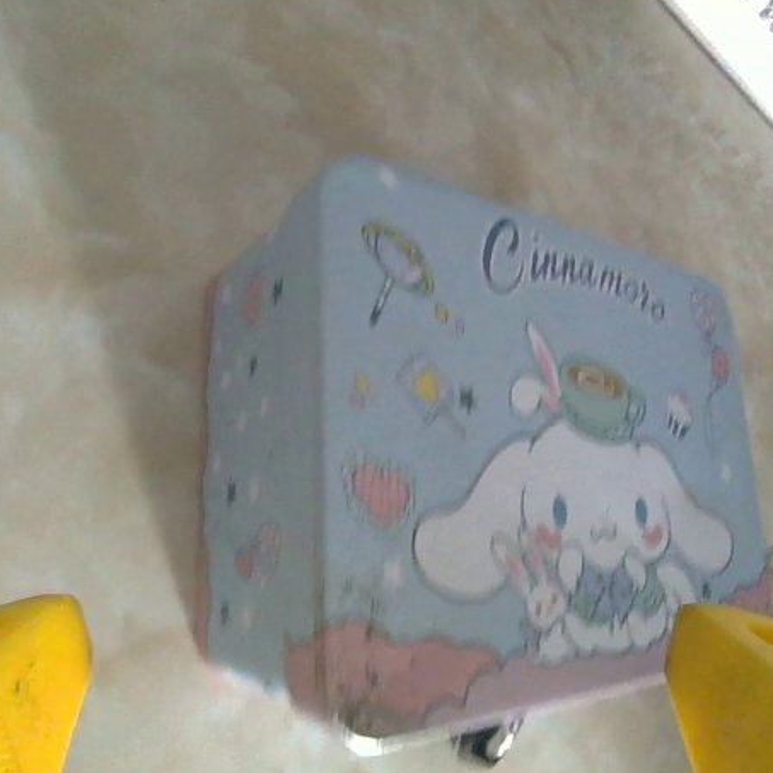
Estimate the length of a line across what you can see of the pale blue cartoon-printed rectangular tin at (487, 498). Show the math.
Actual size ≈ 13.0 cm
Edges: (479, 726), (498, 205)
Size in pixels = sqrt((498 - 479)^2 + (726 - 205)^2) = 521 px
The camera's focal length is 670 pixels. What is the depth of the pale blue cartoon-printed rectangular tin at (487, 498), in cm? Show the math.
Distance from the camera = focal length * actual size / size in pixels = 670 * 13.0 / 521 = 16.7 cm
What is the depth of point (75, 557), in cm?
17.4
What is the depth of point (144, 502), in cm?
18.7
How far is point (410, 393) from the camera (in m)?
0.15
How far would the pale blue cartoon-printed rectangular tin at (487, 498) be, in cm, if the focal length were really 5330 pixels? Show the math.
Distance from the camera = focal length * actual size / size in pixels = 5330 * 13.0 / 521 = 133.0 cm
